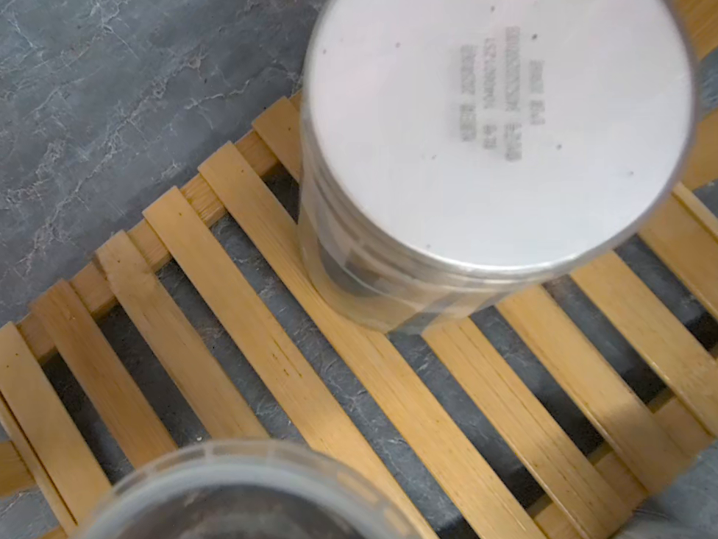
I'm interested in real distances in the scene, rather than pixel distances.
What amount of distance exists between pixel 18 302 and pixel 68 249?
0.112 feet

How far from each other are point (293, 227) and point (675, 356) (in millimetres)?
158

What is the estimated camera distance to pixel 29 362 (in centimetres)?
18.6

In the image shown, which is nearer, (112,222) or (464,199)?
(464,199)

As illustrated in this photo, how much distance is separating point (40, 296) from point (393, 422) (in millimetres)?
161

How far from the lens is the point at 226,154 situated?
0.223 metres

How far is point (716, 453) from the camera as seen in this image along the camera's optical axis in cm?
24.1

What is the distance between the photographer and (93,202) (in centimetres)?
22.4

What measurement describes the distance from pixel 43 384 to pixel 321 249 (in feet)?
0.441

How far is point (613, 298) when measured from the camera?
0.231 meters

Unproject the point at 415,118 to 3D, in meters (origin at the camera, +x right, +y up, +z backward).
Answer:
(0.011, 0.032, -0.122)

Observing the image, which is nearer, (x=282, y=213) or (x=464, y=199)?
(x=464, y=199)

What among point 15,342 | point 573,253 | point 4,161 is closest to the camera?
point 573,253

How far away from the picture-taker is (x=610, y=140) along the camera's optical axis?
12.7cm

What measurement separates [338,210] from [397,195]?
0.62 inches

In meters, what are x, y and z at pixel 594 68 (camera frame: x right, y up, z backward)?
(0.050, 0.041, -0.131)

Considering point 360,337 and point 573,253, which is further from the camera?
point 360,337

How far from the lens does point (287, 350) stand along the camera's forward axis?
0.680 feet

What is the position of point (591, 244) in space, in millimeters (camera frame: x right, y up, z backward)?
(46, 4, -120)

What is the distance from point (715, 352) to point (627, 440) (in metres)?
0.051

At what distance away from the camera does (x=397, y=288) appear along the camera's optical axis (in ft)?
0.465

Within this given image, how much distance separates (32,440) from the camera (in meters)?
0.178

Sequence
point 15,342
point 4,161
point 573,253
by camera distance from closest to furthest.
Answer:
1. point 573,253
2. point 15,342
3. point 4,161
